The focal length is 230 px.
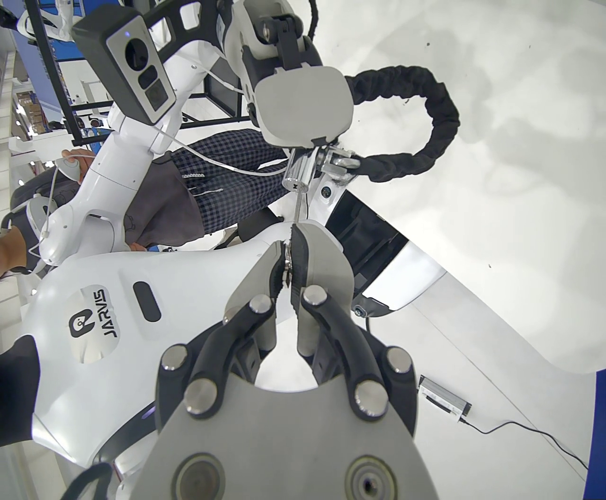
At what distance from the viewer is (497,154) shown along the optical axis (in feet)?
1.04

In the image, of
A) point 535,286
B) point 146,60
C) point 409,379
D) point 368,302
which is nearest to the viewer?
point 409,379

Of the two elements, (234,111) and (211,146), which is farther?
(234,111)

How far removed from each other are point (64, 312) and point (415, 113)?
2.014 feet

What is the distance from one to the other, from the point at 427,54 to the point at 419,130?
11.2 cm

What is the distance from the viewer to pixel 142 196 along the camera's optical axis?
738mm

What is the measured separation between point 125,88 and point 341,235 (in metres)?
0.86

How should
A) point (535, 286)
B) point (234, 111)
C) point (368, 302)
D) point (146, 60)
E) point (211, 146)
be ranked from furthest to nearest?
point (234, 111), point (368, 302), point (211, 146), point (535, 286), point (146, 60)

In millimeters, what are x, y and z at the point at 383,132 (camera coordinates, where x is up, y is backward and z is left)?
(213, -433, -173)

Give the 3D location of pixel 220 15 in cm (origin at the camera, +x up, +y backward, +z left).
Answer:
(18.1, -16.9, 5.8)

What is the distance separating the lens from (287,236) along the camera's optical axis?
1.818 ft

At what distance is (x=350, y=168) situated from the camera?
0.493 ft

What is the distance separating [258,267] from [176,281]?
33.7cm

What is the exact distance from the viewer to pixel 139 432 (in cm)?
28.6

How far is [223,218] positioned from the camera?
0.89 meters

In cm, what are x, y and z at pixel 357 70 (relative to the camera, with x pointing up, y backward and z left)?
(33.0, -41.9, -12.0)

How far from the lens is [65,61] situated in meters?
3.90

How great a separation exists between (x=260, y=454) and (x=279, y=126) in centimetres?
14.1

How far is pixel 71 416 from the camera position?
0.25 metres

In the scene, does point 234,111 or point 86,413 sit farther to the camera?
point 234,111

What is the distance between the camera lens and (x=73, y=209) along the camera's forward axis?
39.2cm

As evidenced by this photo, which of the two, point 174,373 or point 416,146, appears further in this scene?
point 416,146
